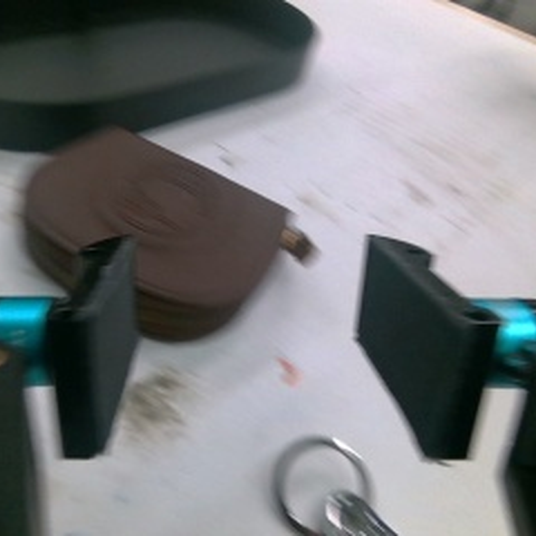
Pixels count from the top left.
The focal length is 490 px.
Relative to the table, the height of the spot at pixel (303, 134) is 0.0 cm.
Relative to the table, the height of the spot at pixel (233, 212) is 2.8 cm.
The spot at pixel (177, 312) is 2.0 cm above the table.
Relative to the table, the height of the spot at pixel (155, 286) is 2.7 cm.
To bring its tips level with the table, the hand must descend 7.3 cm.
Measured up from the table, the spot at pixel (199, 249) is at 2.8 cm.
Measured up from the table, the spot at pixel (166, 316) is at 1.6 cm.
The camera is 15.8 cm above the table.
